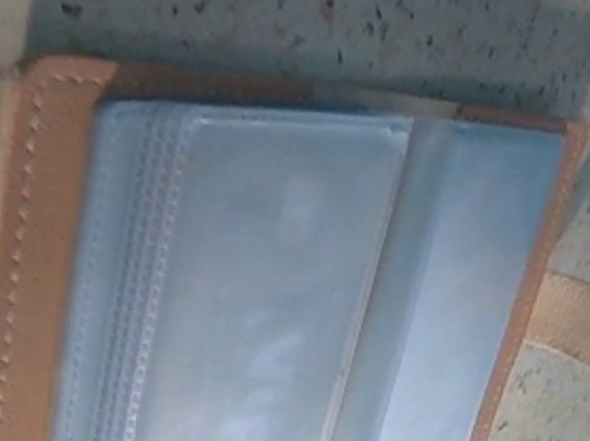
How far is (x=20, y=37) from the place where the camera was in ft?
0.337

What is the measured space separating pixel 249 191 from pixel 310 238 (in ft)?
0.063

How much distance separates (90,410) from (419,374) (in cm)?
9.0

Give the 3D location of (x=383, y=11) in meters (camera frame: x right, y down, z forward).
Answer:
(0.016, -0.038, 0.156)

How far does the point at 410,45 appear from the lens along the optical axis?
6.52 inches

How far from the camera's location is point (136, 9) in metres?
0.115

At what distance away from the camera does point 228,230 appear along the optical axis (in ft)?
0.407

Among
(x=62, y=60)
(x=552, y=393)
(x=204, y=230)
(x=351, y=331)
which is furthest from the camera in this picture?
(x=552, y=393)

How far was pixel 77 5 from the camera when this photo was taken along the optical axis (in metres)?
0.108

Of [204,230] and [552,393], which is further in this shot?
[552,393]

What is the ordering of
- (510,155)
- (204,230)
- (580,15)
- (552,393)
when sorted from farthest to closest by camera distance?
(552,393) → (580,15) → (510,155) → (204,230)

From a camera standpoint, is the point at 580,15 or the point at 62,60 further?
the point at 580,15

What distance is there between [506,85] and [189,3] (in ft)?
0.325

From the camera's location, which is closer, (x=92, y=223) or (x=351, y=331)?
(x=92, y=223)

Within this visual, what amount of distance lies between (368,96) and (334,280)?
1.39 inches

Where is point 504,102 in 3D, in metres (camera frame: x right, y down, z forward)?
(0.048, -0.027, 0.200)

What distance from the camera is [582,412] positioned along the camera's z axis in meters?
0.325

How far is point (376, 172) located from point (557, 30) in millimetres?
85

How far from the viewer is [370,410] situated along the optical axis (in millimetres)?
175

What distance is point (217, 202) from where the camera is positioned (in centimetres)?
12.1

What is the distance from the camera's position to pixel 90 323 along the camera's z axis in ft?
0.375

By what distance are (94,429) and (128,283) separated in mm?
24

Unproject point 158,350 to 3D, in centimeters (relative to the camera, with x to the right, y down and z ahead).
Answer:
(-2.1, 2.0, 12.3)
